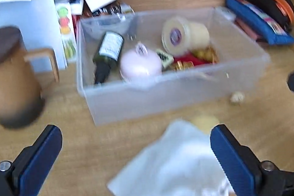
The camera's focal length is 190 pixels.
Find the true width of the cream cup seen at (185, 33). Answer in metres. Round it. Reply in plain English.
Something like 0.06 metres.
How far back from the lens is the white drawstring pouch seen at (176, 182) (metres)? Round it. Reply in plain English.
About 0.13 metres from the camera.
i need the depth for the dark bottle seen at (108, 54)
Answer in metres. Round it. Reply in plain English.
About 0.27 metres from the camera.
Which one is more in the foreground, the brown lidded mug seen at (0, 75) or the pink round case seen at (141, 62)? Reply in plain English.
The closer one is the brown lidded mug.
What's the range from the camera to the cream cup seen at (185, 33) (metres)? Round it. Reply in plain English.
Maybe 0.28 metres.
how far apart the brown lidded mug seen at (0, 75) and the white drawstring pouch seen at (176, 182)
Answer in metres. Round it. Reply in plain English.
I get 0.20 metres.
